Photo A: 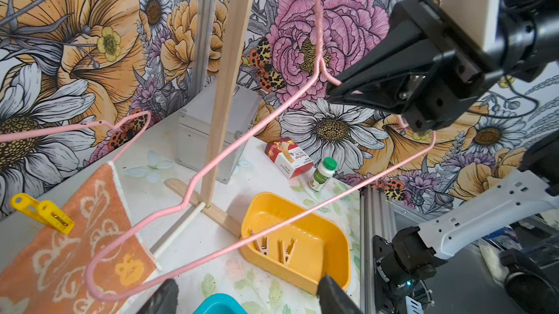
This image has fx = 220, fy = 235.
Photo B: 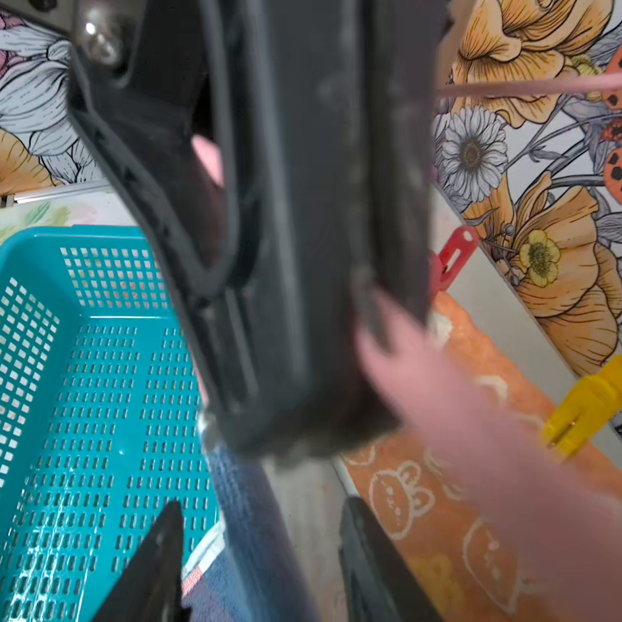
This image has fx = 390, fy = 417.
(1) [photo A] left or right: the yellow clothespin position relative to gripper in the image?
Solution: left
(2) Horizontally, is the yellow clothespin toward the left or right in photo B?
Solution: right
